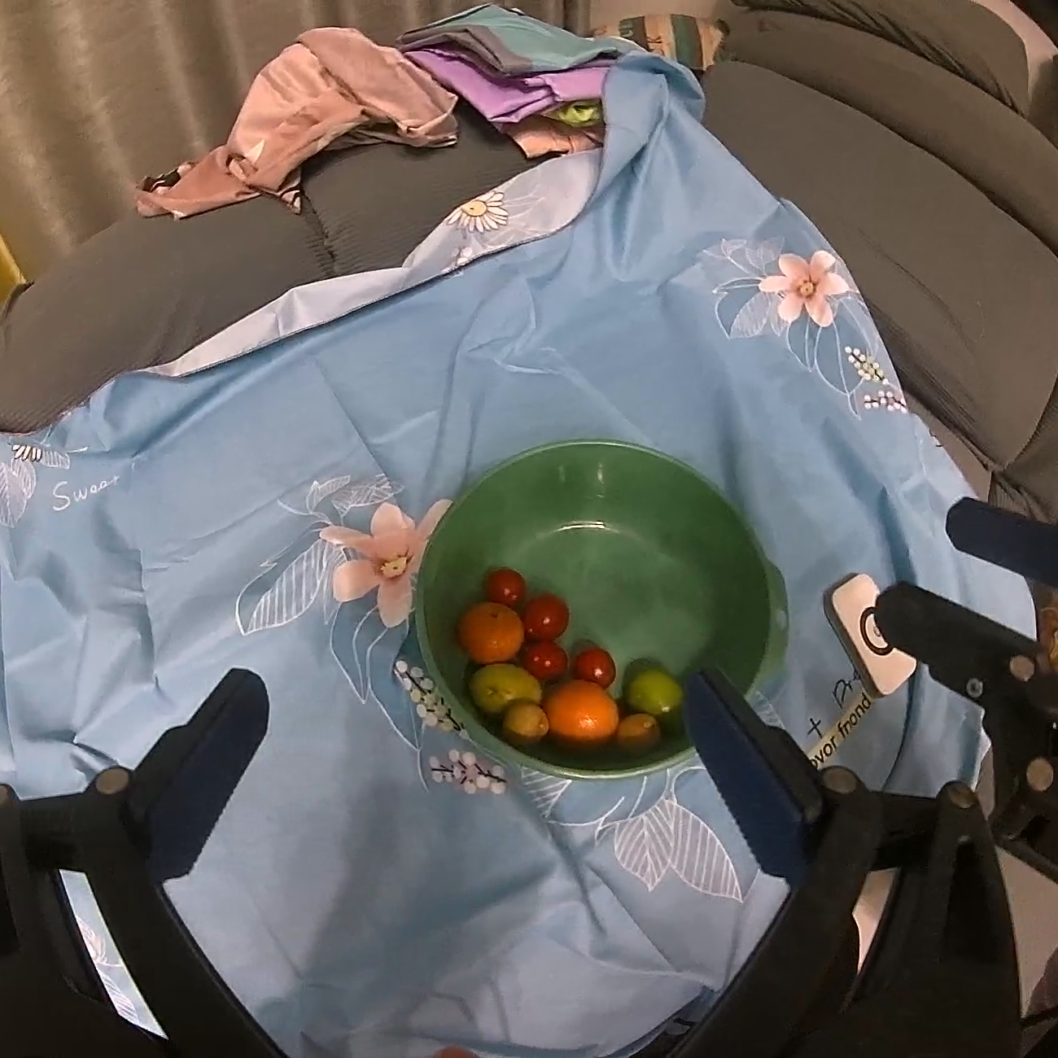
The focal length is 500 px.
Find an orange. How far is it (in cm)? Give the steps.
Location: (491, 633)
Edges: (457, 638), (522, 627)
Size in the image = √((522 - 457)² + (638 - 627)²) = 66 px
True size ≈ 4.0 cm
Depth = focal length · true size / size in the image = 500 · 4.0 / 66 = 30.3 cm
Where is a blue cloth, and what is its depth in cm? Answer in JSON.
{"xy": [396, 894], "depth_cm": 24.5}
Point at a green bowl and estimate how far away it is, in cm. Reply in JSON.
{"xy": [663, 574], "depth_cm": 33.6}
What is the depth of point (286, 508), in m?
0.392
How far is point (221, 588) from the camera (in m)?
0.347
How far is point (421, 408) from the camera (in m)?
0.432
